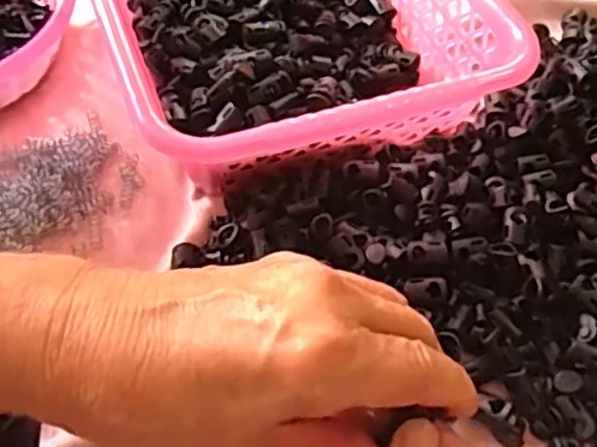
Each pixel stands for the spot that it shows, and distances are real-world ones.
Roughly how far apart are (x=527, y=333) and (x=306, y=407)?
6.24 inches

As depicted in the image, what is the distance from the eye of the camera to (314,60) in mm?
414

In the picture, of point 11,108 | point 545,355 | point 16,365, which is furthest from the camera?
point 11,108

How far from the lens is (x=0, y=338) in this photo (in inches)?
8.72

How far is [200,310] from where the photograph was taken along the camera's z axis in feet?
0.764

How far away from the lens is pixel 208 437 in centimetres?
22.6

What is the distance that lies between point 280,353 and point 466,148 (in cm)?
22.9

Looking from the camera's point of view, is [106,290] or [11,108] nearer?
[106,290]

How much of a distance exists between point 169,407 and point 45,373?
39 mm

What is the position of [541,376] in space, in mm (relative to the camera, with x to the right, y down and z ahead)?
(112, 69, 340)

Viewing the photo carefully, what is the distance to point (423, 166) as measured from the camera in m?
0.383

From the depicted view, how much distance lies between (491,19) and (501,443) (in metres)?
0.222

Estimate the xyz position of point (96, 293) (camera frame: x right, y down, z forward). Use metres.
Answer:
(-0.066, 0.022, 0.238)

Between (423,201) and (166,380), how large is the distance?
0.633 feet

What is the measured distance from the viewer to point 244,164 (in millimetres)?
360

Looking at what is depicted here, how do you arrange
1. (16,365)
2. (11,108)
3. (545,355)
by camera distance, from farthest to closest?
(11,108), (545,355), (16,365)

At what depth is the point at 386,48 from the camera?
44.5 cm

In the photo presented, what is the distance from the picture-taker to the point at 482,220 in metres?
0.369

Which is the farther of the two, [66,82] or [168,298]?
[66,82]

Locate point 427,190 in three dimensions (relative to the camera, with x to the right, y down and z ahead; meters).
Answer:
(0.068, -0.018, 0.375)

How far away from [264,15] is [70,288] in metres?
0.254

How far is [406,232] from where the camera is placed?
1.216 ft

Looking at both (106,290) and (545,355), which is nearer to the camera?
(106,290)
